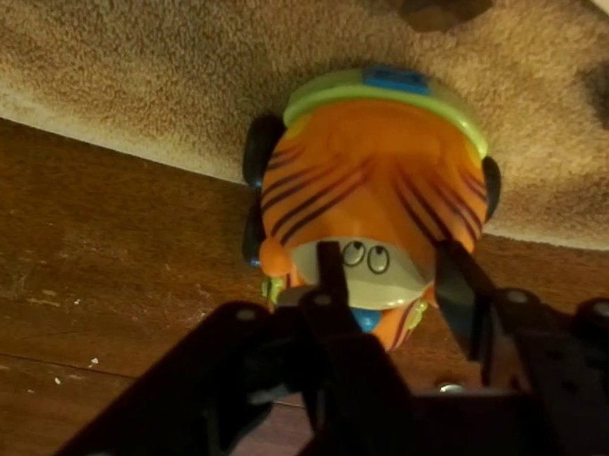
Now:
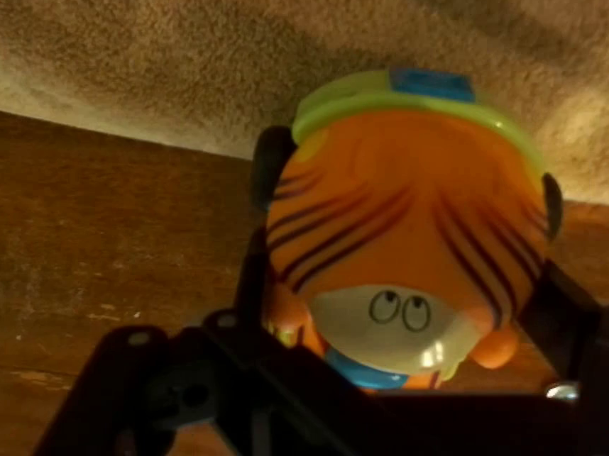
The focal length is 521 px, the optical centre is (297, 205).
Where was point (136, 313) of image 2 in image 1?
[76, 300]
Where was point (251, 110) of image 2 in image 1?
[199, 130]
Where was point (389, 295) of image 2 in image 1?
moved
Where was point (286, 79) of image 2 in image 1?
[232, 107]
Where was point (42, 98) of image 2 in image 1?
[6, 99]
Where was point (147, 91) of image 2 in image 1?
[106, 104]
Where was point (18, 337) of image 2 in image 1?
out of view
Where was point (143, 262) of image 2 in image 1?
[88, 254]
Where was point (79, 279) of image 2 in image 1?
[24, 266]
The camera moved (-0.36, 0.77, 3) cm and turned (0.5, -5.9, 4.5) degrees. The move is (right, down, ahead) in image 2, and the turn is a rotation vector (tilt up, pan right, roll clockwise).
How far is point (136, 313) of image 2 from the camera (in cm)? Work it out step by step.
In image 1: (76, 300)
Lens distortion: small
With the camera's turn undone = (76, 300) rotated by (-0.5, 5.9, -4.5) degrees = (144, 316)
Disparity in x = 144 - 136 = 8 px, too small to triangulate
Depth ≈ 27.7 cm
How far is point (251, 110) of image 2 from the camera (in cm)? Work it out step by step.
In image 1: (199, 130)
Lens distortion: small
With the camera's turn undone = (199, 130) rotated by (-0.5, 5.9, -4.5) degrees = (248, 141)
Disparity in y = 141 - 110 = 31 px
Pixels from centre = 141 - 205 = -64 px
Depth = (focal length · move down - pixels from centre · move ahead) / disparity = (521 · 0.77 - (-64) · 3) / 31 = (401.17 - (-192)) / 31 = 593.17 / 31 = 19.1 cm
